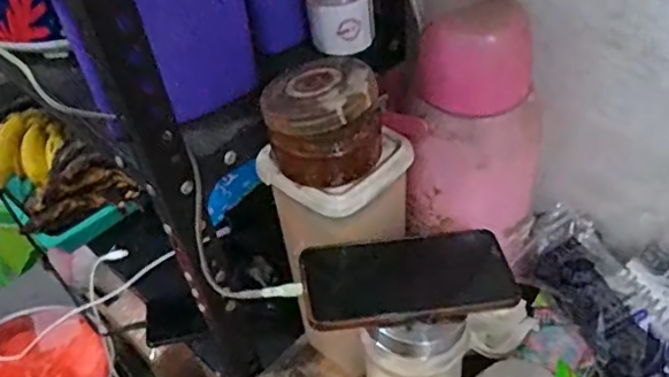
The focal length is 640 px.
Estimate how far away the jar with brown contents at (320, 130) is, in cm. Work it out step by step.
Edge pixels: (321, 58), (320, 188)
Physical span ≈ 10.3 cm
Span in the image = √((321 - 320)² + (188 - 58)²) = 130 px
Distance = focal length × physical span / span in the image = 640 × 10.3 / 130 = 50.7 cm
